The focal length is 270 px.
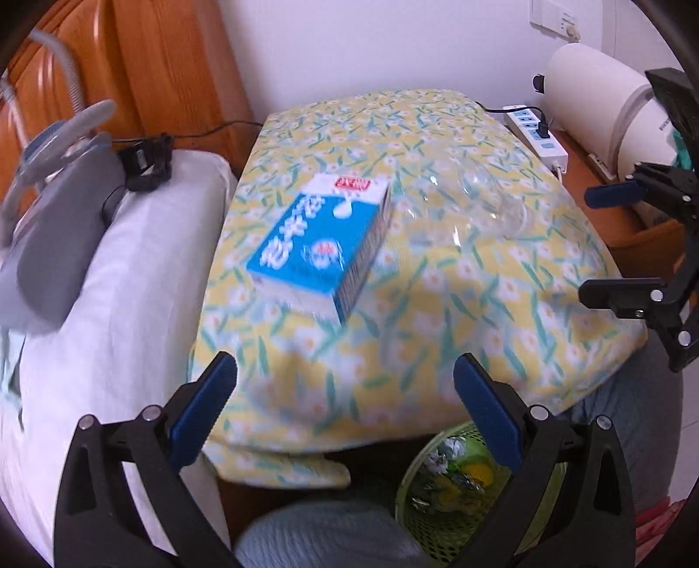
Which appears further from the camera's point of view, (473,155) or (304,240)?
(473,155)

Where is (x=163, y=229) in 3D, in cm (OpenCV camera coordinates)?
(-17.4, -5.3, 21.2)

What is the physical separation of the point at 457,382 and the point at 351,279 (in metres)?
0.084

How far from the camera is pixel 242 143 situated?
0.364 m

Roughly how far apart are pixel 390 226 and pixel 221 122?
0.966ft

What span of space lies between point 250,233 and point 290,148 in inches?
6.19

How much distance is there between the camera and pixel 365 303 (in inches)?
7.07

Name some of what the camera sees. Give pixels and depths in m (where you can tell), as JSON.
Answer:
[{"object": "blue carton", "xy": [319, 245], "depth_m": 0.158}, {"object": "green basket", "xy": [420, 516]}]

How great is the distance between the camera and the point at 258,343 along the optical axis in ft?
0.565

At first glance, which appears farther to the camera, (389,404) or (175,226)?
(175,226)

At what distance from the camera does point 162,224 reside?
214 mm

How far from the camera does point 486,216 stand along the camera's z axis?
0.212 metres

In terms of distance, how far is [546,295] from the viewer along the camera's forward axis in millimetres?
161

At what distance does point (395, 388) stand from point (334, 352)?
4.4cm

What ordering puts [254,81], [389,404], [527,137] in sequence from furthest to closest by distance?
[254,81] → [527,137] → [389,404]

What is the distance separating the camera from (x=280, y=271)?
0.495ft

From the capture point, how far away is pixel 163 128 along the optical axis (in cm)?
28.2

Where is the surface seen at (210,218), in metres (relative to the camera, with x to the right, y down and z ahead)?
(-0.148, -0.073, 0.264)
